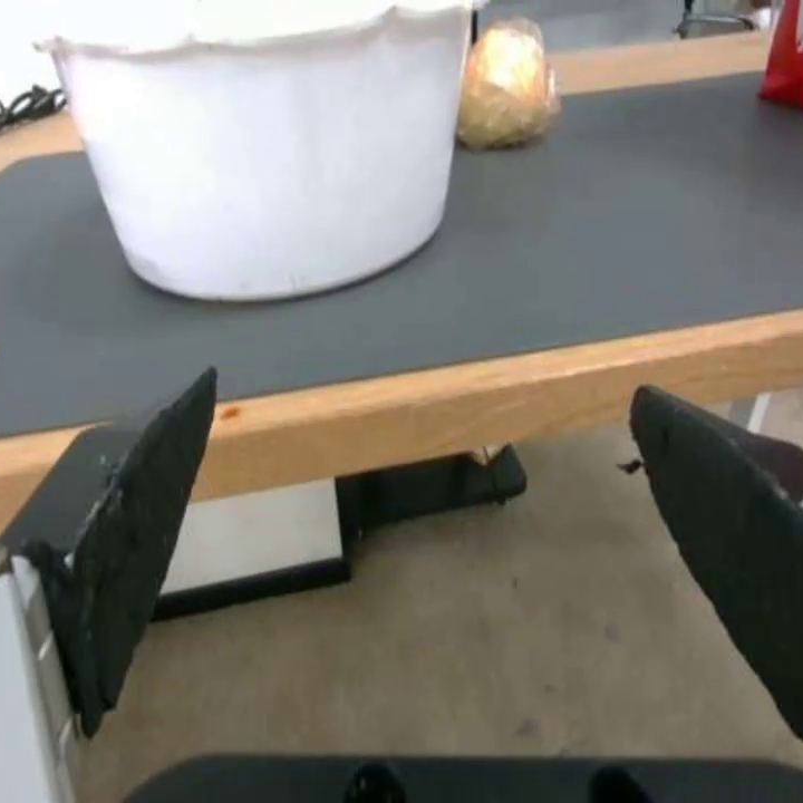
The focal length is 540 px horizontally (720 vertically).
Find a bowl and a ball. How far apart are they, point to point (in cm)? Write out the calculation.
Bowl: pixel (269, 146), depth ≈ 22.9 cm
Ball: pixel (506, 83), depth ≈ 40.9 cm
Difference across the image ≈ 17.5 cm
Depth difference = 40.9 - 22.9 = 18.0 cm
Straight-line distance = √(difference across the image² + depth difference²) = √(17.5² + 18.0²) = 25.1 cm
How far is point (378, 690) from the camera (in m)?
0.98
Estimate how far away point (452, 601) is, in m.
1.10
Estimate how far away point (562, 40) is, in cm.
286.9
